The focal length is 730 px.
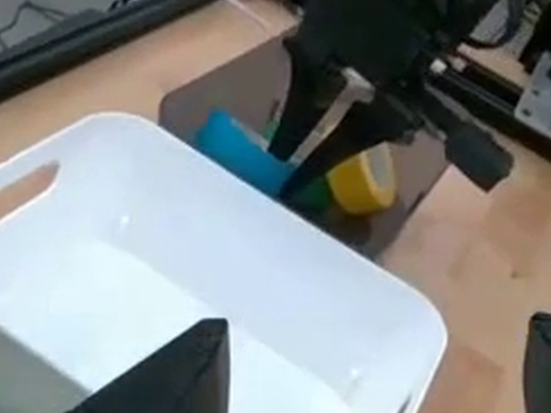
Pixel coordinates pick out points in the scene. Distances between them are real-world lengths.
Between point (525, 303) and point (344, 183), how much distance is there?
0.15m

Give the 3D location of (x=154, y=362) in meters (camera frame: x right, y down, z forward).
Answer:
(-0.015, 0.019, 0.090)

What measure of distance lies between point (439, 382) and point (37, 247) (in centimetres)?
22.6

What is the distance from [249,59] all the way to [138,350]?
7.69 inches

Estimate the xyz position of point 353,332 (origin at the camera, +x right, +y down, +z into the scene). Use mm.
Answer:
(37, 60, 349)

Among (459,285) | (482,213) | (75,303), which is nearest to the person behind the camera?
(75,303)

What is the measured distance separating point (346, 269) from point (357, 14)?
0.386ft

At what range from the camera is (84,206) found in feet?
1.21

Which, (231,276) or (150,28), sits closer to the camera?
(231,276)

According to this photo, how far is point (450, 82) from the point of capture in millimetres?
664

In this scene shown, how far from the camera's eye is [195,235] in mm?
367

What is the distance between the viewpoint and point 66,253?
376 mm

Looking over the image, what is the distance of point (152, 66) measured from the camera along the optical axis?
53.9 cm

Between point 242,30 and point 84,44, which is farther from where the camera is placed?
point 242,30

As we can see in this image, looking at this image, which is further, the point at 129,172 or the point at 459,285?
the point at 459,285

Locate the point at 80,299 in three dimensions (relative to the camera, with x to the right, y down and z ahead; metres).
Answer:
(-0.096, 0.046, 0.363)

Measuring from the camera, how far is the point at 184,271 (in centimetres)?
38.3

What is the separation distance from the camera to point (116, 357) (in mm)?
345

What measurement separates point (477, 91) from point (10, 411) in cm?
52.4

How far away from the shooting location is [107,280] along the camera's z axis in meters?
0.38

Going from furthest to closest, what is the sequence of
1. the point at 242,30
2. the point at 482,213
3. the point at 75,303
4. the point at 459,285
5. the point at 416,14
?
the point at 242,30 > the point at 482,213 > the point at 459,285 > the point at 75,303 > the point at 416,14

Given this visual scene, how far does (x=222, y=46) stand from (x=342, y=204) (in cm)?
20.5

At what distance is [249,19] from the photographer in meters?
0.65
